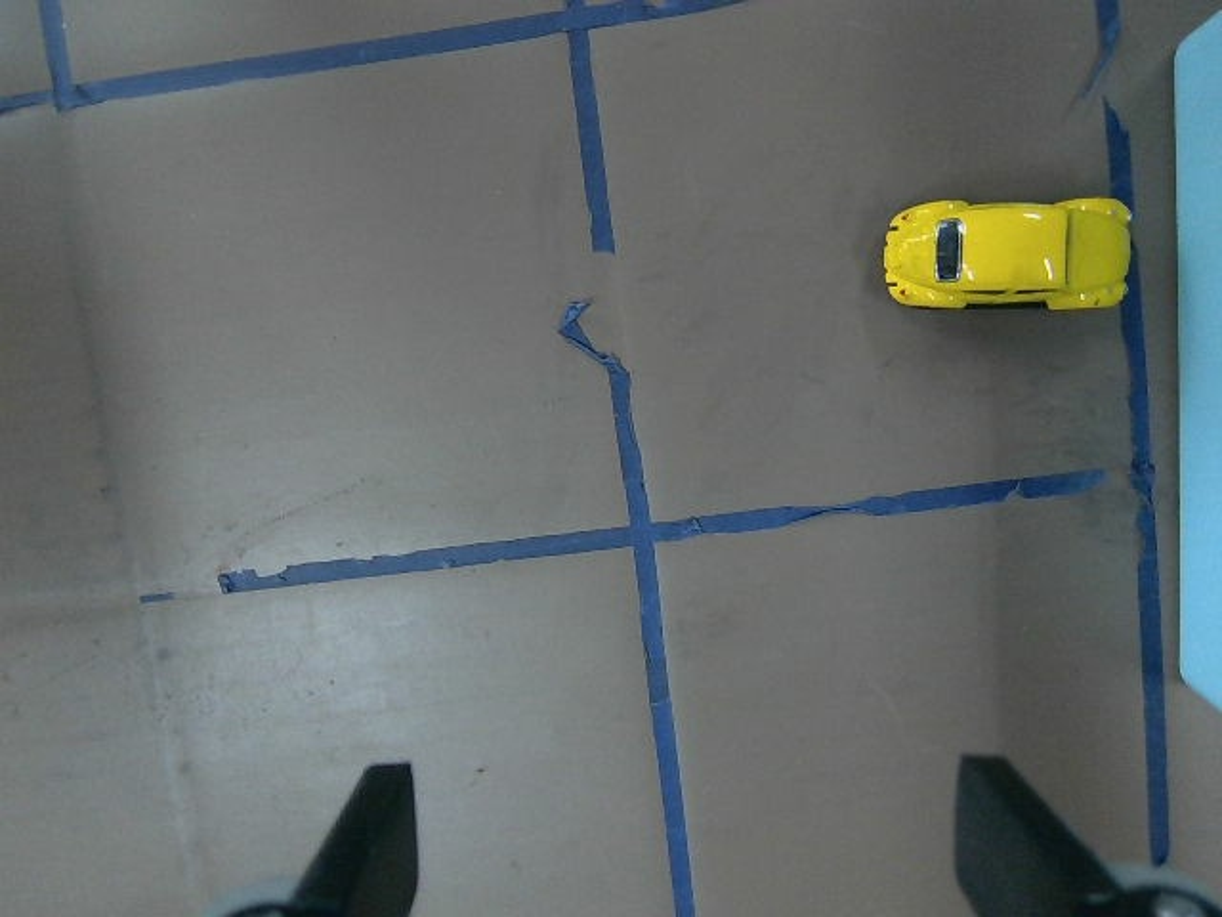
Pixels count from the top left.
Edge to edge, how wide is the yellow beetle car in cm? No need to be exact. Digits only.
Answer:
4
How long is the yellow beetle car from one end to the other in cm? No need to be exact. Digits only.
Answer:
10
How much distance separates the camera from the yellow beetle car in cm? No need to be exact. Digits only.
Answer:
37
